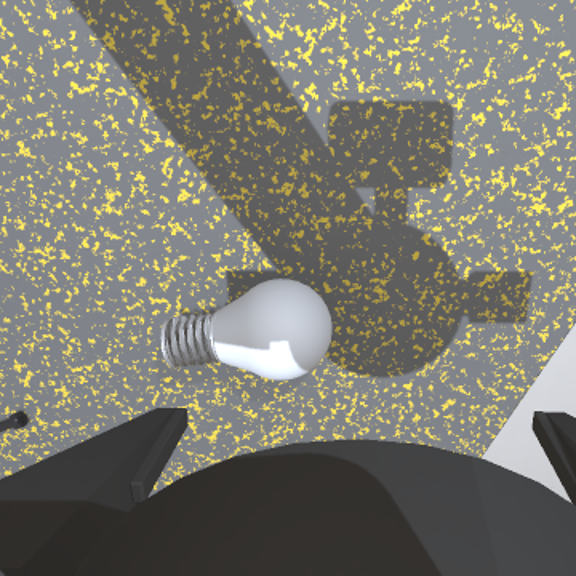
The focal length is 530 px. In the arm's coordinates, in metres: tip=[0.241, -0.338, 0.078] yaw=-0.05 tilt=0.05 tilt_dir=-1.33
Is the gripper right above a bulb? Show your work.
Bulb: at (255, 332)
Spot straight below the gripper: (356, 235)
Offset right in the image ≈ -0.045 m
Offset up in the image ≈ -0.032 m
Image right, in the arm's axes = (cos(yaw), sin(yaw)) = (cos(-0.05), sin(-0.05)) = (0.999, -0.050)
Image up, in the arm's axes = (-sin(yaw), cos(yaw)) = (0.050, 0.999)
Move = offset right · image right + offset up · image up = -0.045 · (0.999, -0.050) + (-0.032) · (0.050, 0.999) = (-0.047, -0.030) m
Goal = tip + move = (0.241, -0.338) + (-0.047, -0.030) = (0.194, -0.368) m
Length of the move = √((-0.047)² + (-0.030)²) = 0.056 m
Lined up (within 0.02 m)? 0.056 ≥ 0.02, so no
